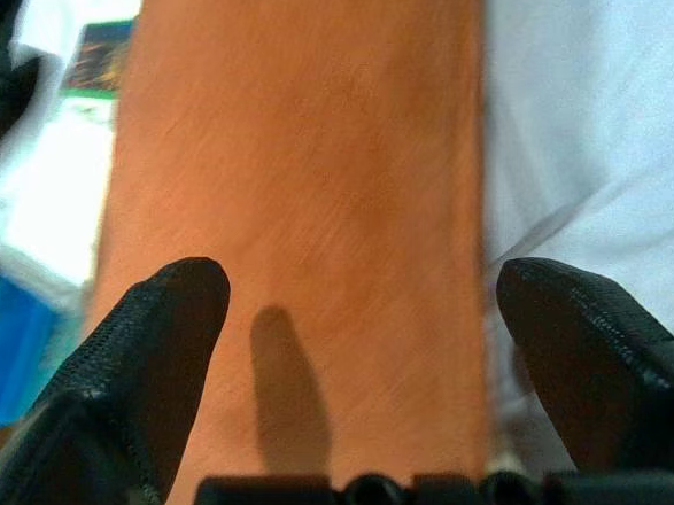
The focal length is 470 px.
the point at (113, 321) depth ... 7.1cm
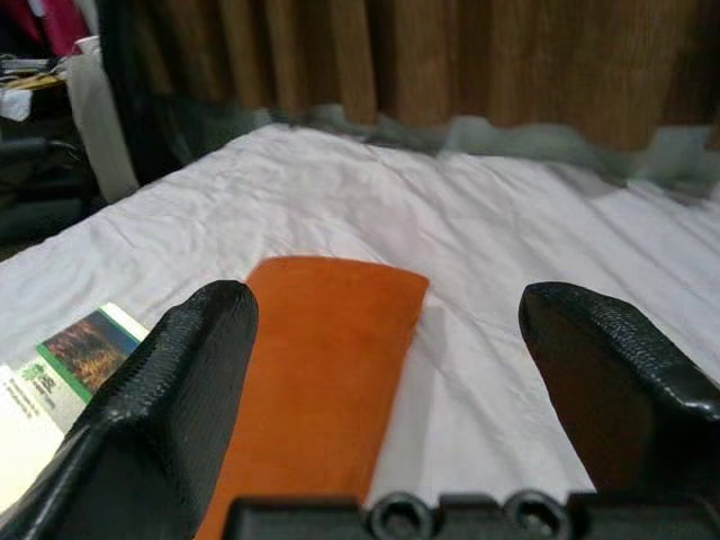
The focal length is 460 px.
the point at (20, 88) depth ... 111.7cm
